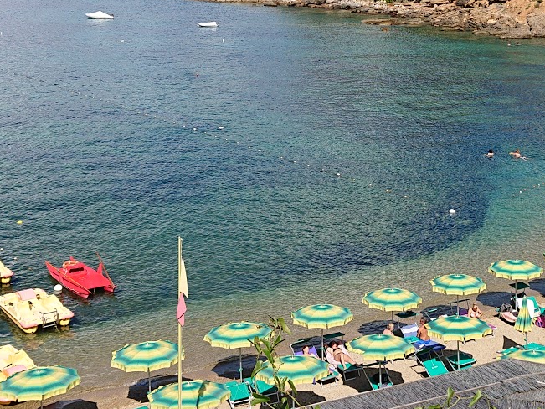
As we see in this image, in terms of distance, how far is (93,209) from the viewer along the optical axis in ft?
102

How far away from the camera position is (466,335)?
18.4 meters

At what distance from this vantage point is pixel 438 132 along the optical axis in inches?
1707

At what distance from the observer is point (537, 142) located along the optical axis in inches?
1599

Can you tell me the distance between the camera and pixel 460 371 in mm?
14067

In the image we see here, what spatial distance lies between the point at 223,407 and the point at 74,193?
1793 centimetres

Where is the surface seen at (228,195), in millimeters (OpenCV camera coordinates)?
(-1822, -399, 32709)

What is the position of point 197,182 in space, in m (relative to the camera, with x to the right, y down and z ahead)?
(-3.31, -1.03, 34.55)

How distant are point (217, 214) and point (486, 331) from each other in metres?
14.4

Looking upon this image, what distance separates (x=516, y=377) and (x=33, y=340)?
540 inches

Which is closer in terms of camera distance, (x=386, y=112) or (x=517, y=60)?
(x=386, y=112)

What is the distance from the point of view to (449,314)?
21652 mm

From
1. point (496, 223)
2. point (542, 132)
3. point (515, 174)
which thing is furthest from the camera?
point (542, 132)

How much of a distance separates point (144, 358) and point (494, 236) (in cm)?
1534

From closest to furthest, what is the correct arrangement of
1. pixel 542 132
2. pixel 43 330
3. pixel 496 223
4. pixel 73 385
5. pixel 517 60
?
pixel 73 385
pixel 43 330
pixel 496 223
pixel 542 132
pixel 517 60

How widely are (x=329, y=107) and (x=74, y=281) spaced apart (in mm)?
28915

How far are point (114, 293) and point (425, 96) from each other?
1357 inches

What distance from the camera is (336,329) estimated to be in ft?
71.3

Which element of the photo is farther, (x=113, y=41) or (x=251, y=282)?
(x=113, y=41)

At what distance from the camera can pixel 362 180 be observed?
1365 inches

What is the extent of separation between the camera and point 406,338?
1987cm

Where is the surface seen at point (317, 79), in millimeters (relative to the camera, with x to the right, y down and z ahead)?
(3681, -9997, 59369)

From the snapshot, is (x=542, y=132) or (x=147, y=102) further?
(x=147, y=102)
